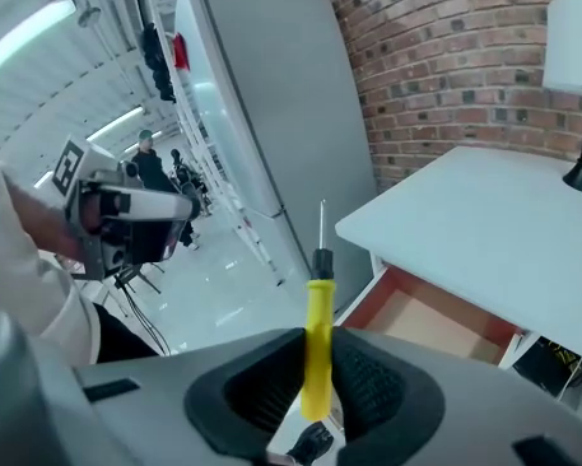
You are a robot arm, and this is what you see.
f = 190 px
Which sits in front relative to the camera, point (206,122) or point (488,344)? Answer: point (488,344)
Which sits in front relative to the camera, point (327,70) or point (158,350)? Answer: point (327,70)
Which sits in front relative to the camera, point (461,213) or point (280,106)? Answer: point (461,213)
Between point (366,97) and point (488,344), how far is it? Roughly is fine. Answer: about 99 cm
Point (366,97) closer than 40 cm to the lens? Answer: nope
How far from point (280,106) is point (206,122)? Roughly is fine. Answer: about 43 cm
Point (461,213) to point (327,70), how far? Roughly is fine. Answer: about 71 cm
